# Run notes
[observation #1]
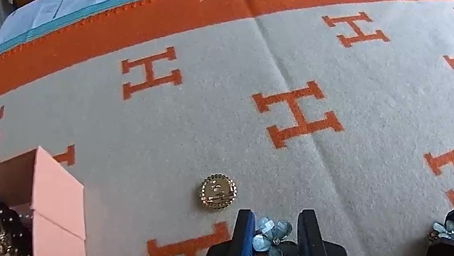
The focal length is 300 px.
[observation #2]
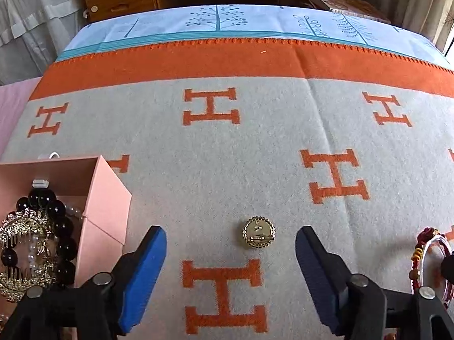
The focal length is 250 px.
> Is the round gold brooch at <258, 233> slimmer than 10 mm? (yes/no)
no
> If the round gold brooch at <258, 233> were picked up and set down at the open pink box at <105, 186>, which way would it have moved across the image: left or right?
left
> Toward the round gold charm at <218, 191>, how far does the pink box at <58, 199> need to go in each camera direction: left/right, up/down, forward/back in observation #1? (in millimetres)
82 mm to the right, then 3 mm up, then 35 mm forward
